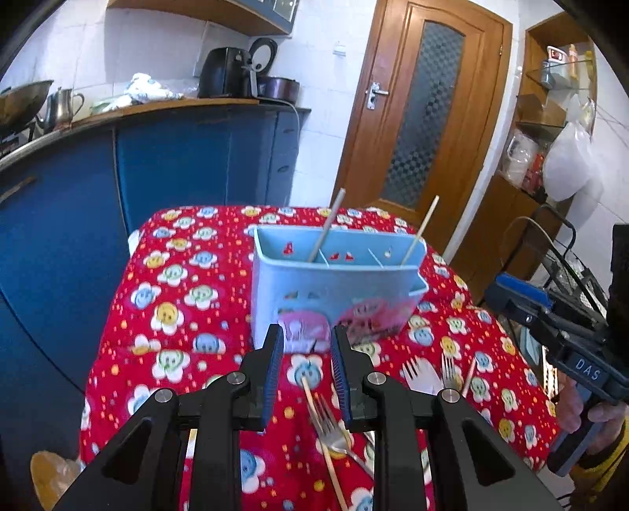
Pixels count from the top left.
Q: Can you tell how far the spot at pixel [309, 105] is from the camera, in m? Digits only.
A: 1.269
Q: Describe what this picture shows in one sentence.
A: Black gripper jaws reach toward a light blue utensil holder and scattered forks and sticks on a flowery red tablecloth in a kitchen, with another handheld device at the right.
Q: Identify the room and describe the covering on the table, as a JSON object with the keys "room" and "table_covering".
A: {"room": "kitchen", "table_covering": "red cloth with a flower pattern"}
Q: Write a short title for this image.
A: Gripper Facing Utensils on a Kitchen Table
